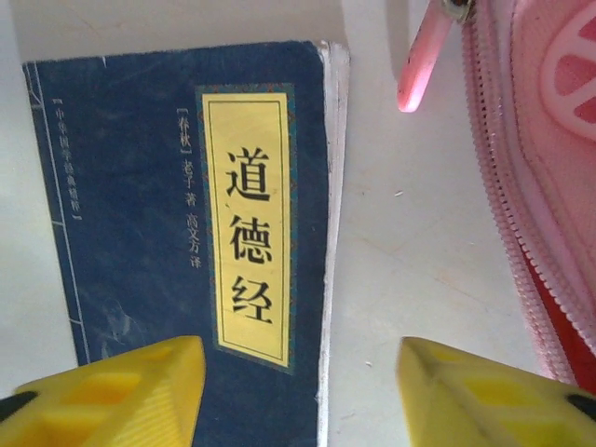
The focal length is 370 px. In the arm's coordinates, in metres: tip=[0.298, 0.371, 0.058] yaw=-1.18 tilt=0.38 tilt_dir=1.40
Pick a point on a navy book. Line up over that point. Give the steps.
Navy book: at (141, 234)
Spot straight below the gripper: (327, 307)
Gap right in the picture ≈ -0.075 m
Gap up in the picture ≈ 0.017 m
Picture right, in the arm's axes = (cos(yaw), sin(yaw)) = (cos(-1.18), sin(-1.18)) = (0.381, -0.925)
Picture up, in the arm's axes = (-sin(yaw), cos(yaw)) = (0.925, 0.381)
Move = gap right × picture right + gap up × picture up = -0.075 × (0.381, -0.925) + 0.017 × (0.925, 0.381) = (-0.013, 0.076) m
Goal = tip + move = (0.298, 0.371) + (-0.013, 0.076) = (0.285, 0.447) m
Distance to move = √((-0.013)² + 0.076²) = 0.077 m
Already lined up (within 0.02 m)? 0.077 ≥ 0.02, so no
